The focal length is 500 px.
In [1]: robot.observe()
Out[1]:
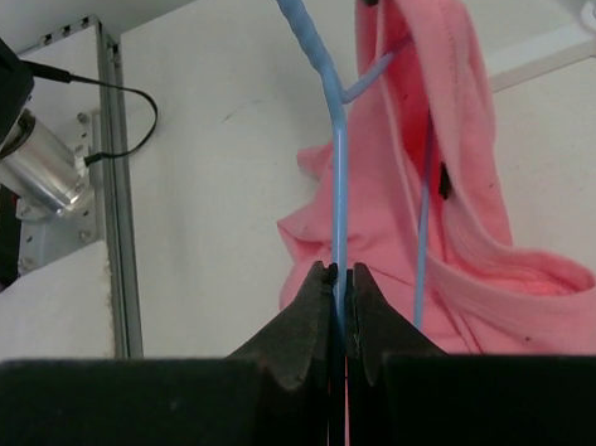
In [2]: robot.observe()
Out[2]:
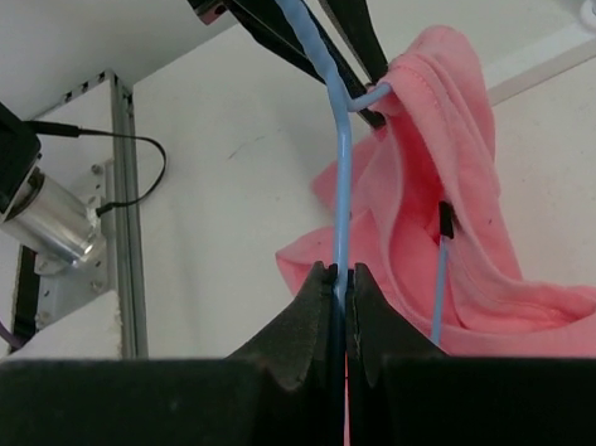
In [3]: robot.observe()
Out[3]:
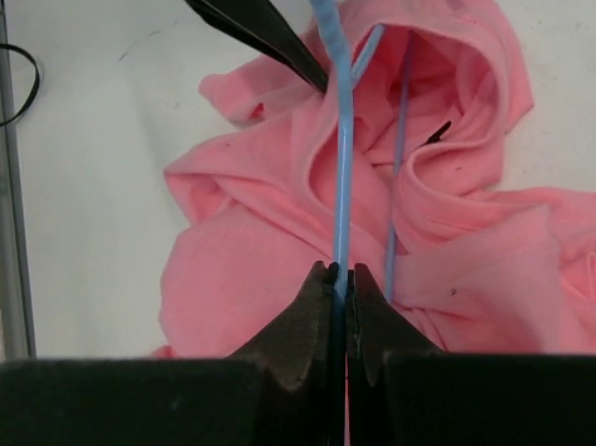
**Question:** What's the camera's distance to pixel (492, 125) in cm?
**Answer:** Around 21.4 centimeters

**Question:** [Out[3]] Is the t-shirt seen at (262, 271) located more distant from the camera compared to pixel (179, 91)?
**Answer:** No

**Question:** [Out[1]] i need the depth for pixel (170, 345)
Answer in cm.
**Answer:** Around 39.4 centimeters

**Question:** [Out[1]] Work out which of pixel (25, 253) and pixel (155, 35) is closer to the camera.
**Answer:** Pixel (25, 253)

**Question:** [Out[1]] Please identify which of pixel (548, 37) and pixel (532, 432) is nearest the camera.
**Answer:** Pixel (532, 432)

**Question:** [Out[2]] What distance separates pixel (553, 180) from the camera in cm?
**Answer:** Around 34.0 centimeters

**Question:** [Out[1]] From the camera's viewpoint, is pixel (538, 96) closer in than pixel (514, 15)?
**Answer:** Yes

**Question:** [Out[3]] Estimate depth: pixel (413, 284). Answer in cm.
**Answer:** Around 20.7 centimeters

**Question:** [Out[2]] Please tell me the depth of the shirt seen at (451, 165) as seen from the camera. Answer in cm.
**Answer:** Around 19.7 centimeters

